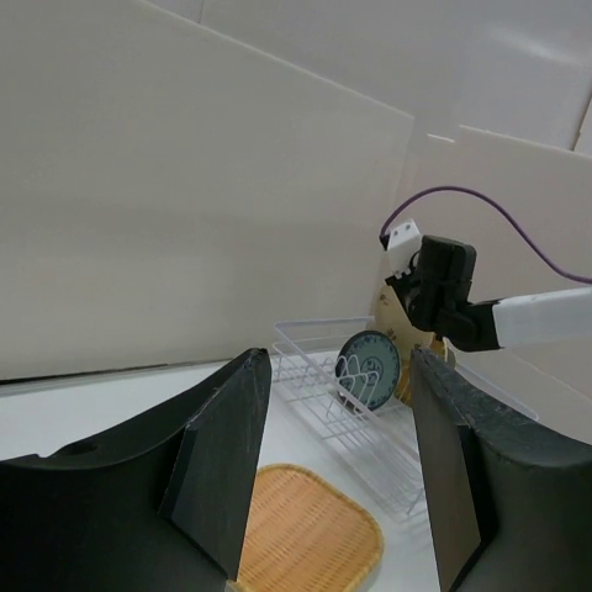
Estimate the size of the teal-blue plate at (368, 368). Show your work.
Physical size ≈ 13.2 cm
Edges: (353, 397), (387, 334)
Apparent size = sqrt((387 - 353)^2 + (397 - 334)^2) = 72 px
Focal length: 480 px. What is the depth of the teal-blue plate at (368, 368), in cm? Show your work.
Depth = focal length * physical size / apparent size = 480 * 13.2 / 72 = 88.0 cm
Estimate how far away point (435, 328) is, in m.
0.626
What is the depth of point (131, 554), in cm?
6.4
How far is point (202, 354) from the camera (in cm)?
93.1
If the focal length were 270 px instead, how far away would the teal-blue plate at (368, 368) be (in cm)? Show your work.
Depth = focal length * physical size / apparent size = 270 * 13.2 / 72 = 49.5 cm
